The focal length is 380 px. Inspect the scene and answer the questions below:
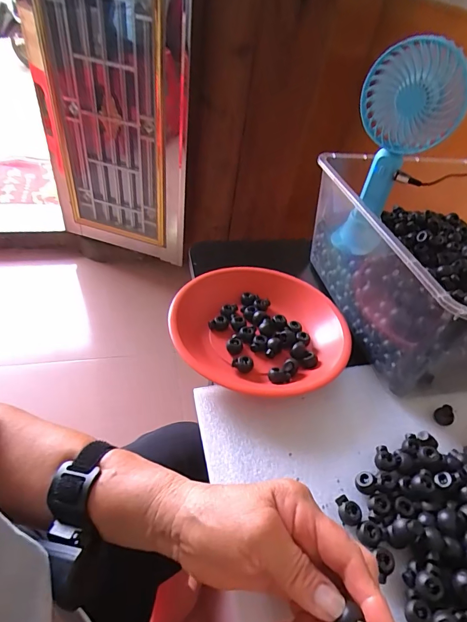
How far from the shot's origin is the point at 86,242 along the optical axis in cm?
150.9

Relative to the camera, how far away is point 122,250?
4.926 ft

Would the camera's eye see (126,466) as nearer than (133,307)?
Yes

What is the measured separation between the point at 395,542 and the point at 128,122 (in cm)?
119.4

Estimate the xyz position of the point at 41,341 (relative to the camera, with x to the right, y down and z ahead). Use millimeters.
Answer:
(-867, 138, 1728)

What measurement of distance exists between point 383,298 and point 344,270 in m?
0.072

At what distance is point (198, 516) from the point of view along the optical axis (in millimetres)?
245

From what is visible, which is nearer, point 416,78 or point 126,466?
point 126,466

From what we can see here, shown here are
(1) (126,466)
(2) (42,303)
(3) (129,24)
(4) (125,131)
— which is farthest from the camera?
(2) (42,303)

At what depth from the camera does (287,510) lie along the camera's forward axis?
9.59 inches

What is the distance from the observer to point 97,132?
3.779 ft

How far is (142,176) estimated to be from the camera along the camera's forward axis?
50.01 inches

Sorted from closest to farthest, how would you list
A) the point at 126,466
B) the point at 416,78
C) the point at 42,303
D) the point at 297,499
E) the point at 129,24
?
the point at 297,499, the point at 126,466, the point at 416,78, the point at 129,24, the point at 42,303

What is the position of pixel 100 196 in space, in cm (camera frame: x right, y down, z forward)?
(-47.0, -40.2, 134.9)

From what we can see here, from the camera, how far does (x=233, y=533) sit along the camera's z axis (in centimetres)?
23.1

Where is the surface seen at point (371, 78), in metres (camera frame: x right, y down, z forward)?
(0.143, -0.242, 0.398)

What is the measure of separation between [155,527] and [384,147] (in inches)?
16.90

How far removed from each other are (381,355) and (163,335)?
4.576 feet

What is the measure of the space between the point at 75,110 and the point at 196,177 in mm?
418

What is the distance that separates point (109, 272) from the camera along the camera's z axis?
1.592 metres

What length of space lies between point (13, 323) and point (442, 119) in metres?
1.755

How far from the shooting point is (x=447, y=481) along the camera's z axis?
1.051 feet

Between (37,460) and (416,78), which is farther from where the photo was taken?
(416,78)
